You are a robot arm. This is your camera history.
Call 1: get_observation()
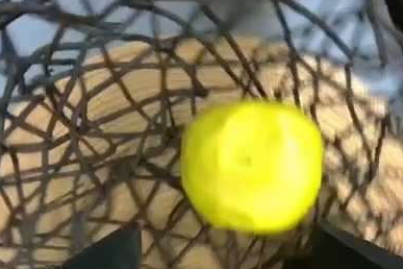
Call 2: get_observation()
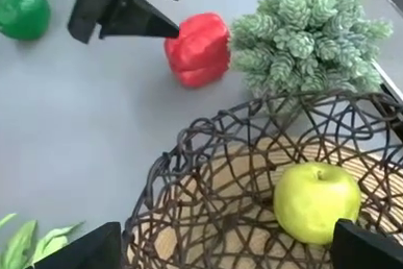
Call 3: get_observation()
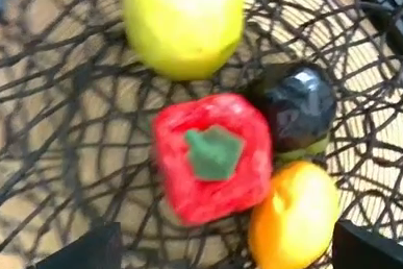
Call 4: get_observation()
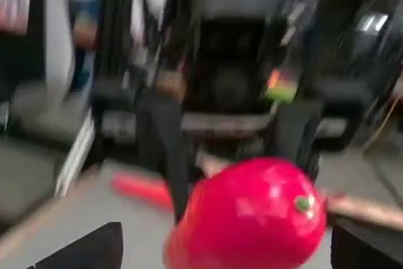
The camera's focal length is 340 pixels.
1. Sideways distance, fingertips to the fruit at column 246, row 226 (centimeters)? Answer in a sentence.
My estimate is 0.6 cm right.
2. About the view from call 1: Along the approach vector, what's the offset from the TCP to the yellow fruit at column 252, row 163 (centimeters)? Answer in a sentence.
I'd say 4.9 cm.
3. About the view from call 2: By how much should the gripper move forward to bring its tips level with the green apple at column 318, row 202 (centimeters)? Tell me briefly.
Looks like 15.9 cm.
